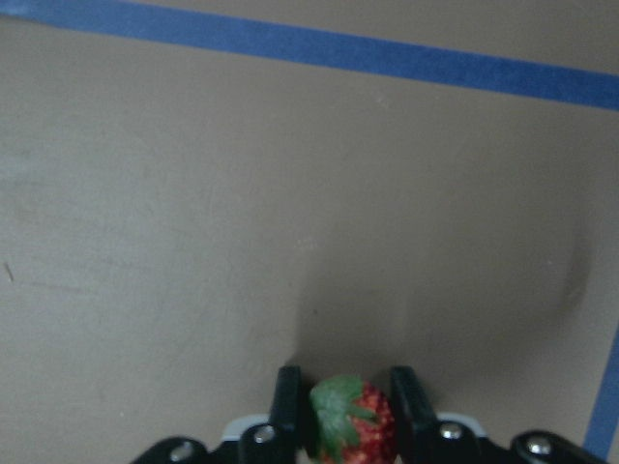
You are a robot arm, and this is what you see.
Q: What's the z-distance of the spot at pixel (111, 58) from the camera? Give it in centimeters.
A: 13.0 cm
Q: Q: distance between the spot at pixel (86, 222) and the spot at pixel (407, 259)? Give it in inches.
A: 4.0 in
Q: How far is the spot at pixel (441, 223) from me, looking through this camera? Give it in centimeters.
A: 13.9 cm
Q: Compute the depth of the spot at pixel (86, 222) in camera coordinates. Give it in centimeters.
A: 13.9 cm
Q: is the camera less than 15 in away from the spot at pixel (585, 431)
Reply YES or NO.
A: YES
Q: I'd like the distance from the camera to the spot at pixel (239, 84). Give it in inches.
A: 5.2 in
